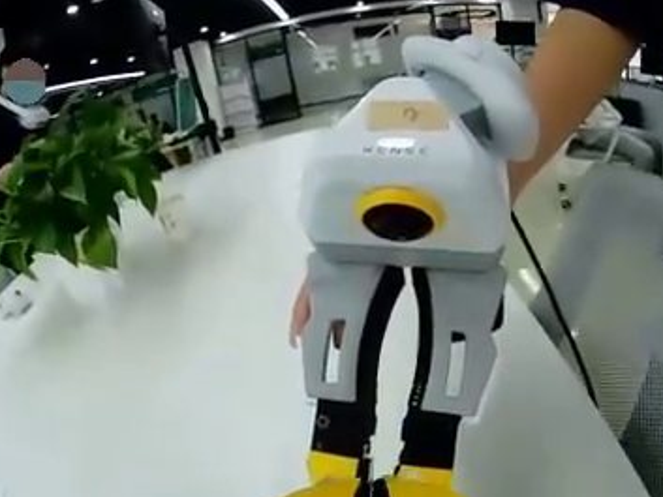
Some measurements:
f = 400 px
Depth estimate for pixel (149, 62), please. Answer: Roughly 1625 millimeters
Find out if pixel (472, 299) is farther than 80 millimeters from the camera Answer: Yes
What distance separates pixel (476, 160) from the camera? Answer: Roughly 115 millimeters
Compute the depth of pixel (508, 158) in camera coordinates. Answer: Roughly 136 millimeters
